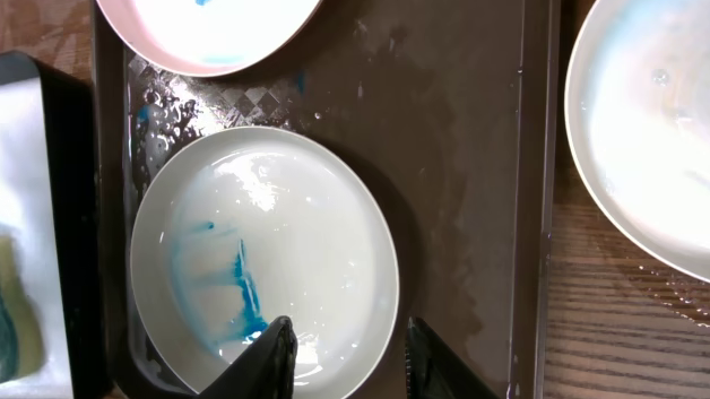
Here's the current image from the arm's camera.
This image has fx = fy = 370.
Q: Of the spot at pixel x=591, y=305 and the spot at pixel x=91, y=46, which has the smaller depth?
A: spot at pixel x=591, y=305
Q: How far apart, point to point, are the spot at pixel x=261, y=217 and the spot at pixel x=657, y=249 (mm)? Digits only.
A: 221
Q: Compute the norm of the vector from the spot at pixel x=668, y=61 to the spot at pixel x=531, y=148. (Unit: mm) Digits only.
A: 74
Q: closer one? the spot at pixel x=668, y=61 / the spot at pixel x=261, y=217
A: spot at pixel x=668, y=61
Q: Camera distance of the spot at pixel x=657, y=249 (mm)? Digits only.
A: 182
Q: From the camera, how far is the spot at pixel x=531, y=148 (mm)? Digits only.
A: 203
